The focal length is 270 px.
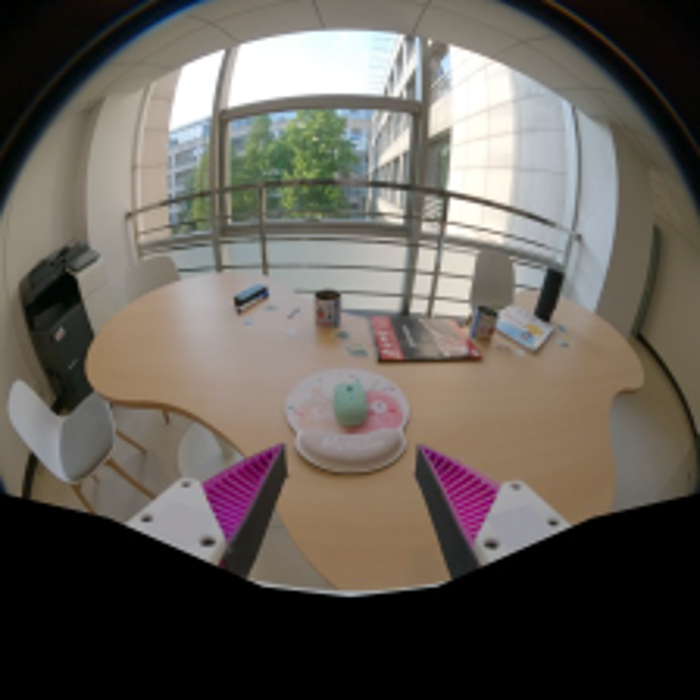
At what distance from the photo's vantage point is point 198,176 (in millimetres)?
1571

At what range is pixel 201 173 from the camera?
1559 millimetres

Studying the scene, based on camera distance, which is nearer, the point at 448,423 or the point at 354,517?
the point at 354,517

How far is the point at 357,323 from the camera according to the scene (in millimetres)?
769

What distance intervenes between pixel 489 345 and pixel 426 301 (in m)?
1.510

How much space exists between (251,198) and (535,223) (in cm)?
236.3

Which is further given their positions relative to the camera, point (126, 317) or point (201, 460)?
point (201, 460)

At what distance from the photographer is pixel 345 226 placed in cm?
187.9

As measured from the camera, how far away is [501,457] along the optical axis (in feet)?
1.327

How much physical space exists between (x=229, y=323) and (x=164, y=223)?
192.4 cm

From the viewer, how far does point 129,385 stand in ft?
1.611

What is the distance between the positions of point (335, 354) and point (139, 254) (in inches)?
95.61

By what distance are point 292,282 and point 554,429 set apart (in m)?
1.997

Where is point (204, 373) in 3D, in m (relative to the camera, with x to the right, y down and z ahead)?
(-0.331, 0.055, 0.557)

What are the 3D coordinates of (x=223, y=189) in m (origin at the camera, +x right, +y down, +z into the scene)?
(-0.951, -1.197, 1.622)

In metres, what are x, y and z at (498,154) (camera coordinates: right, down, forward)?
(1.477, -1.942, 1.875)

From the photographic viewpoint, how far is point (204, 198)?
1.694 m

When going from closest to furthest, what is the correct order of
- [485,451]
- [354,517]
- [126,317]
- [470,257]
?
1. [354,517]
2. [485,451]
3. [126,317]
4. [470,257]

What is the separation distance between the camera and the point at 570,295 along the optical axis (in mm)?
1878

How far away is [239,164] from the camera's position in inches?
62.06

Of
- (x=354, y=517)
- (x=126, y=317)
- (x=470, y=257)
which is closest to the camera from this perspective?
(x=354, y=517)

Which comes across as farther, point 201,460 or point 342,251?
point 342,251

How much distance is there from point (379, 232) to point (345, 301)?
0.616m
